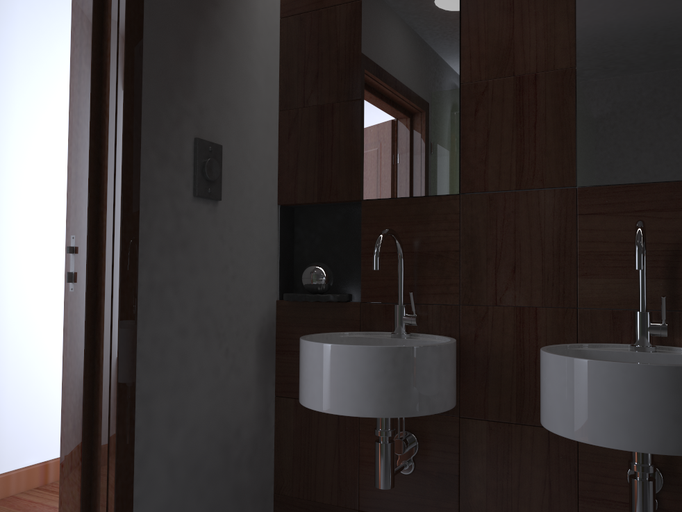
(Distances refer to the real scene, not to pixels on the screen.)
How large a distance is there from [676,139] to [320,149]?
1.01m

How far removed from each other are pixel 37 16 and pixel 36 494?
2.31m

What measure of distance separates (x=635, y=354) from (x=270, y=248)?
1.12 m

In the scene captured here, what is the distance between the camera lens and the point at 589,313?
1591 millimetres

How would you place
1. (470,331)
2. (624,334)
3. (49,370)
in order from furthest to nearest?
1. (49,370)
2. (470,331)
3. (624,334)

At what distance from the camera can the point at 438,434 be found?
69.5 inches

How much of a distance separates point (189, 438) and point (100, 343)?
0.38 metres

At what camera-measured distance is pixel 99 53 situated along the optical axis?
1.52 meters

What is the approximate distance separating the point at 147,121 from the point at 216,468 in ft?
3.23

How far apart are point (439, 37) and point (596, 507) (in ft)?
4.44

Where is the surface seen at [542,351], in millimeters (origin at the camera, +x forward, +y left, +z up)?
(1369, -449, -212)

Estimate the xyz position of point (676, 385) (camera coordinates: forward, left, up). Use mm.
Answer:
(1141, -622, -241)

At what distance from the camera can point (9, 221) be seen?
2904 millimetres

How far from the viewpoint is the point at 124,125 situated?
1488 mm

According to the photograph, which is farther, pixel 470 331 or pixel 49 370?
pixel 49 370

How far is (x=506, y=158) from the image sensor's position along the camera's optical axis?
1709 millimetres

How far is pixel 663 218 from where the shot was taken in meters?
1.52

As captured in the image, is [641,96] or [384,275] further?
[384,275]

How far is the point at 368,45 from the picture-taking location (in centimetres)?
192

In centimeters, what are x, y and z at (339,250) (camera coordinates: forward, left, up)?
(208, 0, 2)

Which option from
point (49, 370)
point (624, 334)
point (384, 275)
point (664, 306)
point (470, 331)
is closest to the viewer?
point (664, 306)

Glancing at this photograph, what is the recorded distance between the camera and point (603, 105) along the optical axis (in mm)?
1591

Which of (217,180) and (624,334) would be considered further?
(217,180)
